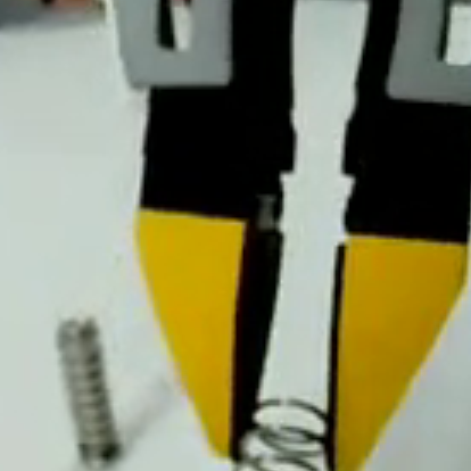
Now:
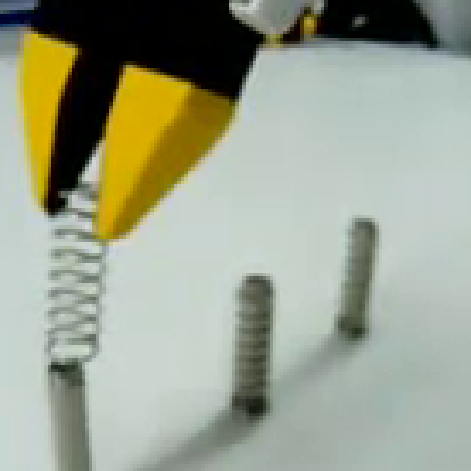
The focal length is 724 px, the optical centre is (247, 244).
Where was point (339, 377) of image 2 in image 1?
hidden
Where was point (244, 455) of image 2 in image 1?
out of view
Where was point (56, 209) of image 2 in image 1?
moved
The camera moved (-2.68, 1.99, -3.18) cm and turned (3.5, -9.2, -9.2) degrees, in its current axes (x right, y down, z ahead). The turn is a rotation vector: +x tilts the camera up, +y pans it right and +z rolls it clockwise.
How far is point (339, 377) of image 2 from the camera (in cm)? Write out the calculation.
Match in image 1: hidden, so can't triangulate
Depth: about 32.6 cm
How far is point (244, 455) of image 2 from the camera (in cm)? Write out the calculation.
Match in image 1: out of view, so can't triangulate
Depth: about 26.8 cm
